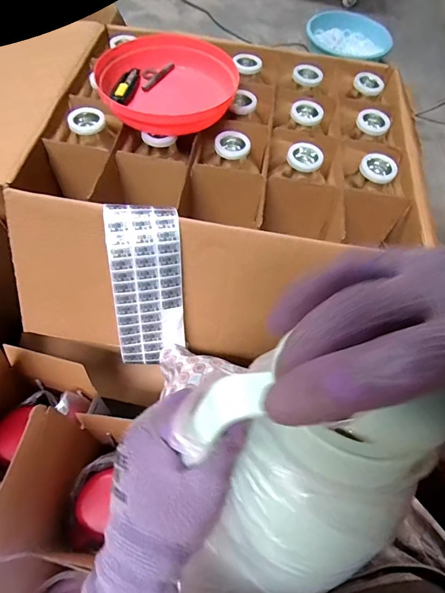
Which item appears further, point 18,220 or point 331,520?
point 18,220

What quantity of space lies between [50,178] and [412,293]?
612mm

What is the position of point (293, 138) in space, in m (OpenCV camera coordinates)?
(0.122, -0.272, 0.638)

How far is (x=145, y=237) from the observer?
493mm

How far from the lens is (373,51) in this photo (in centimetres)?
148.6

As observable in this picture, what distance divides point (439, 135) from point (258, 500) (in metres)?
1.49

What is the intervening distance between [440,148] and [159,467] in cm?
148.8

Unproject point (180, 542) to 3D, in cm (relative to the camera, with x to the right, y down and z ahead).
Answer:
(-2.2, 13.1, 19.8)

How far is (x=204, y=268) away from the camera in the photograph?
0.53 meters

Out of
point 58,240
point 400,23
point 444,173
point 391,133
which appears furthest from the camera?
point 400,23

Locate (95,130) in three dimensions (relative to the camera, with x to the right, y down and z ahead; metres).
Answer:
(-0.205, -0.269, 0.602)

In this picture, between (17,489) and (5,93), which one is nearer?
(17,489)

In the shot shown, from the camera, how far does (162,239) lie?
49.9 cm

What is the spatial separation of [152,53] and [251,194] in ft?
1.06

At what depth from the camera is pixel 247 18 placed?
161.7 cm

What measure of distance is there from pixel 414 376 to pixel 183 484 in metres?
0.14

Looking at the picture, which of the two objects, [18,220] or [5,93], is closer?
[18,220]

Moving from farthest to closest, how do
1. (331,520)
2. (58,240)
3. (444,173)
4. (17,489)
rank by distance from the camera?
(444,173) → (58,240) → (17,489) → (331,520)

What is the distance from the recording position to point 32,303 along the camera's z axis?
0.60 metres

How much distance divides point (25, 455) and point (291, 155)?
1.794ft

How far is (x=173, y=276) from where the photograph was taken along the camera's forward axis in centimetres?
52.4

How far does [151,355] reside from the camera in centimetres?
56.7

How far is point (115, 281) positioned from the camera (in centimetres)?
50.0
